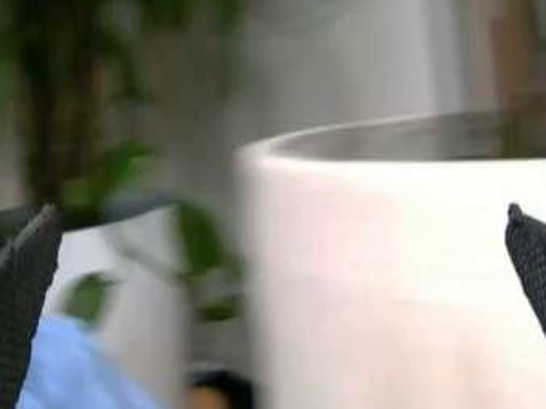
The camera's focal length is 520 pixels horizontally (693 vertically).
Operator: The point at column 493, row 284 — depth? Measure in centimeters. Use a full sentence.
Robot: In camera coordinates, the point at column 493, row 284 has a depth of 20.1 centimeters.
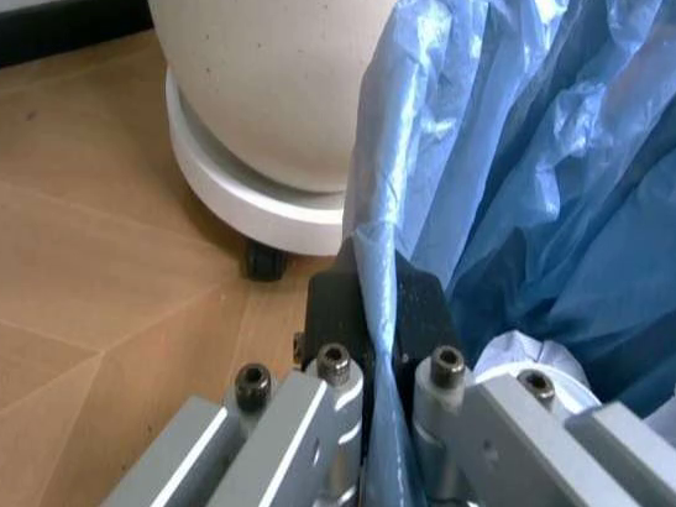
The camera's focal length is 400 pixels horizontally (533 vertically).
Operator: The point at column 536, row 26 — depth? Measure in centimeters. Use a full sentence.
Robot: In camera coordinates, the point at column 536, row 26 has a depth of 13.9 centimeters.
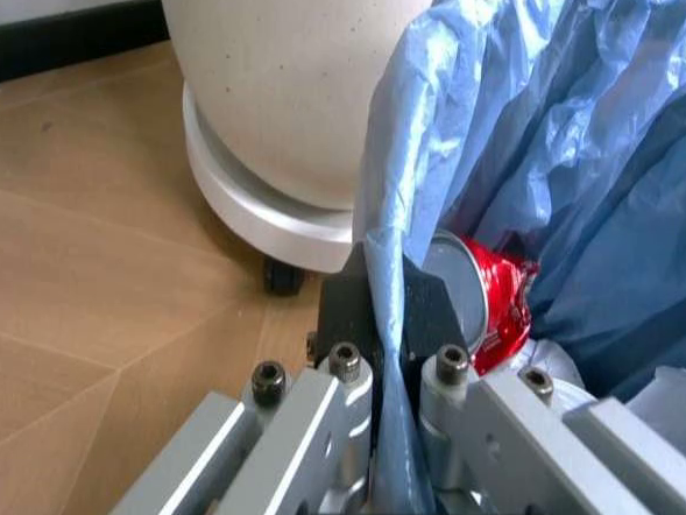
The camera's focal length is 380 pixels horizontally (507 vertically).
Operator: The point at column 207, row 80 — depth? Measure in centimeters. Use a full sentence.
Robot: In camera coordinates, the point at column 207, row 80 has a depth of 34.6 centimeters.
